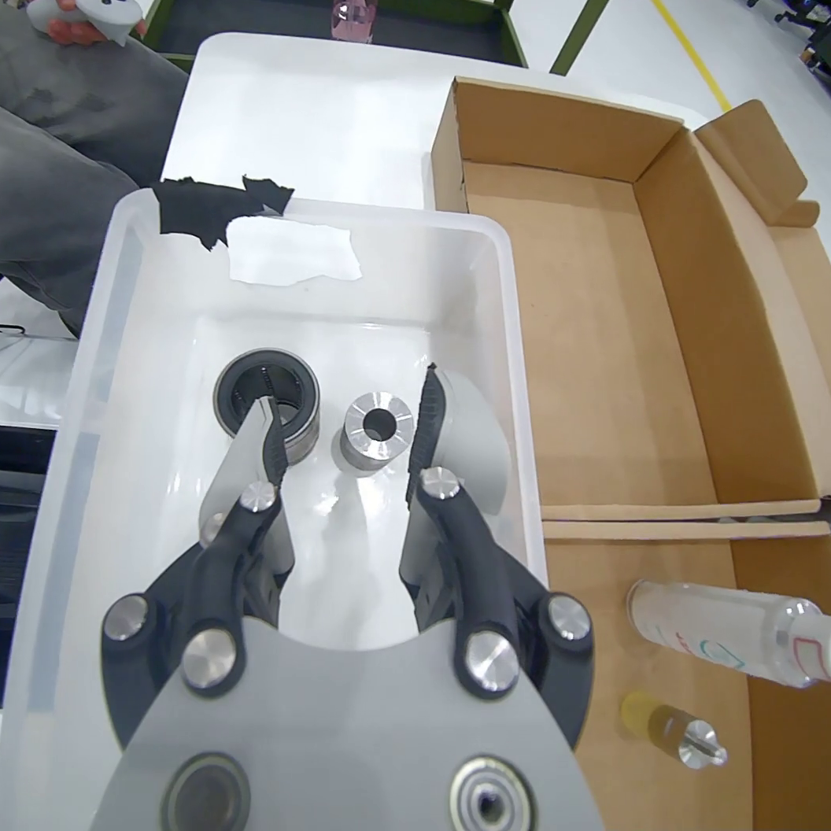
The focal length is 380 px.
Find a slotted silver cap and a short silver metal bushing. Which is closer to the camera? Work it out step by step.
Slotted silver cap: at (672, 733), depth ≈ 18.1 cm
Short silver metal bushing: at (375, 427), depth ≈ 21.7 cm
Comparison: 18.1 < 21.7
Closer: slotted silver cap
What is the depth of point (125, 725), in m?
0.056
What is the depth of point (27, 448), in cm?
48.4
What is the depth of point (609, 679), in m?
0.222
